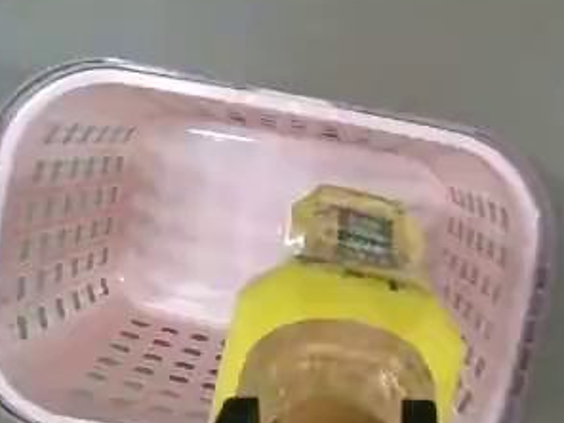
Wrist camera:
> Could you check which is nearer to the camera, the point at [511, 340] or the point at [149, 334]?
point at [511, 340]
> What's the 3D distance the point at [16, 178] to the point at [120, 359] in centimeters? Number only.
14.8
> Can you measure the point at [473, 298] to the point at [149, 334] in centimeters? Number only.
23.0
